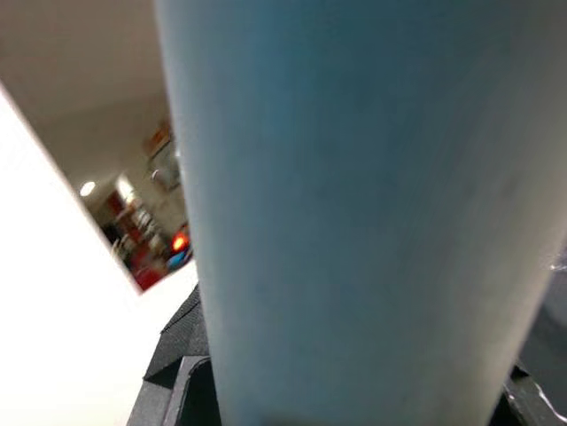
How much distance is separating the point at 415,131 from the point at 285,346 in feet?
0.12

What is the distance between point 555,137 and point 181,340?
0.242ft

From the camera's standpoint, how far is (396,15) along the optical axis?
0.129 feet

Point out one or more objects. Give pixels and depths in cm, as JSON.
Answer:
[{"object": "pale tube", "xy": [354, 205], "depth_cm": 4.5}]

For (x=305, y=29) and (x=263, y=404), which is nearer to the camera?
(x=305, y=29)

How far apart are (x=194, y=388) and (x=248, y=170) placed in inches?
1.81

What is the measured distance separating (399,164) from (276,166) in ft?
0.05

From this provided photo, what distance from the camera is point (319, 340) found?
0.175ft

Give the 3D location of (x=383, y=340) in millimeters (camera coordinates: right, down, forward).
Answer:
(15, 19, 52)

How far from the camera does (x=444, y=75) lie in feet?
0.13

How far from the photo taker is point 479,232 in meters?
0.05

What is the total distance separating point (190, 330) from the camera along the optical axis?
7.8 centimetres

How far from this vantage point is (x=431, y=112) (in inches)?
1.63

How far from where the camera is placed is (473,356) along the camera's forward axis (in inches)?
2.19

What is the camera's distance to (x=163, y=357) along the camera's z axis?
0.244ft

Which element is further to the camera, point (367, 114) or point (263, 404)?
point (263, 404)

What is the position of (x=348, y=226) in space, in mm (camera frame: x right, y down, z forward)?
(8, 2, 46)
